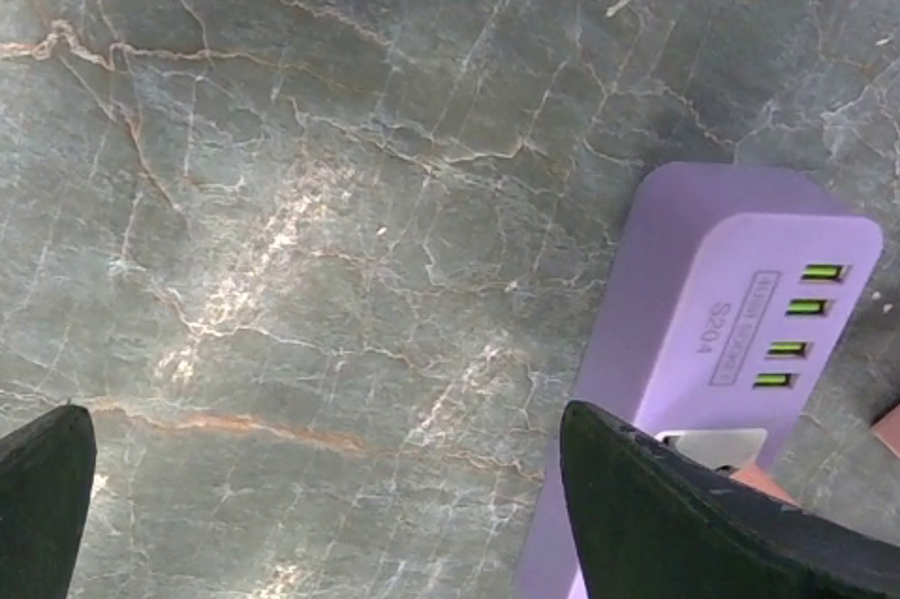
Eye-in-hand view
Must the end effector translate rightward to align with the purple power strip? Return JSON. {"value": true}
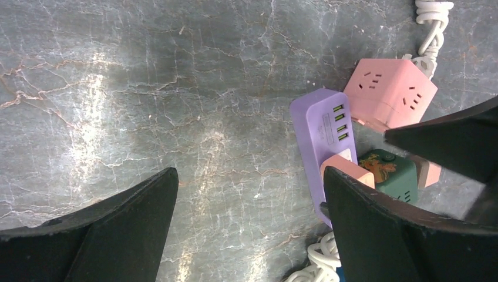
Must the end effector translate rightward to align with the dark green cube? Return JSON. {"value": true}
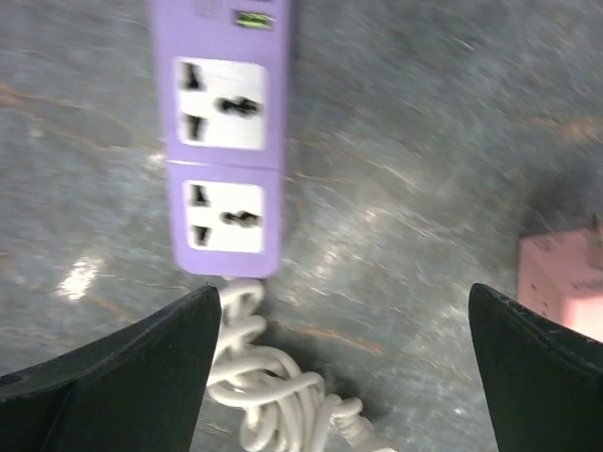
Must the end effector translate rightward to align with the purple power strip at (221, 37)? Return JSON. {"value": false}
